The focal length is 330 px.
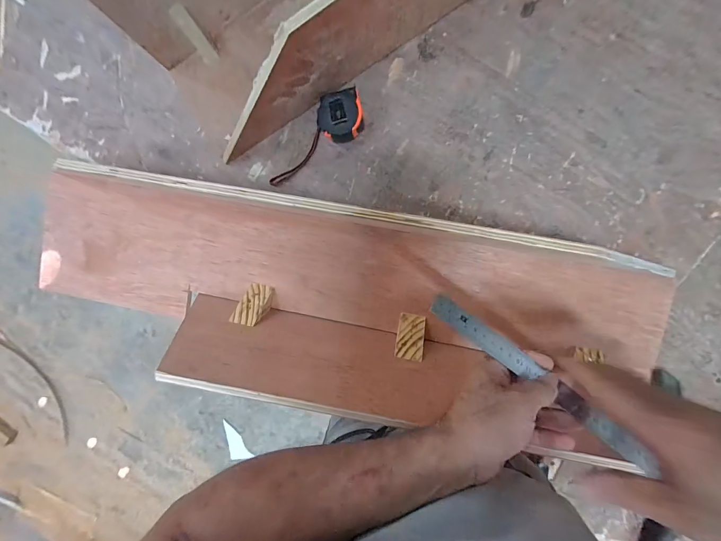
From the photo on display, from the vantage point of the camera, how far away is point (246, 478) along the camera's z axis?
26.0cm

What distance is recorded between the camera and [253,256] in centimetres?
52.5

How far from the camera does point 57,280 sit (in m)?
0.572

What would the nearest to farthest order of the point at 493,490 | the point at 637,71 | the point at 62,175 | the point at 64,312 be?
the point at 493,490
the point at 637,71
the point at 62,175
the point at 64,312

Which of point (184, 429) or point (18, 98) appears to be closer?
point (18, 98)

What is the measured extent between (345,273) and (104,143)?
0.458 meters

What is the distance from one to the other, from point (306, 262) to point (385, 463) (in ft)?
1.077

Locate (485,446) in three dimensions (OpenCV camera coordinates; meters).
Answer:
(0.098, 0.138, 0.260)

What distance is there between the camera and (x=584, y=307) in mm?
467

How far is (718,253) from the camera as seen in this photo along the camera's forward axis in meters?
0.456

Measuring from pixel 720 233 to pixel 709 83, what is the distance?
199mm

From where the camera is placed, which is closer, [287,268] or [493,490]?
[493,490]

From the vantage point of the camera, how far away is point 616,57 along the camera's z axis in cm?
44.9

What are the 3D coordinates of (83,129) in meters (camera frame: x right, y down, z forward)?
(-0.459, -0.234, 0.551)

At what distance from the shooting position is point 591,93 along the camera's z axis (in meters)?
0.461

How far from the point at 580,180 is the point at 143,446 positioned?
1732 millimetres

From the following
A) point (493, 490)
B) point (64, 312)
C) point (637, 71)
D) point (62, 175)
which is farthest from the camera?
point (64, 312)

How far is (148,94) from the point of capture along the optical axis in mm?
535

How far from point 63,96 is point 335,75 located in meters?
0.464

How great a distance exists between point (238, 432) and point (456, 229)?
1348 millimetres

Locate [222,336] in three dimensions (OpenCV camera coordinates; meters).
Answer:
(-0.184, 0.088, 0.442)

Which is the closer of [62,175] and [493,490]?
[493,490]

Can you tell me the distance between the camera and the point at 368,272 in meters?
0.511
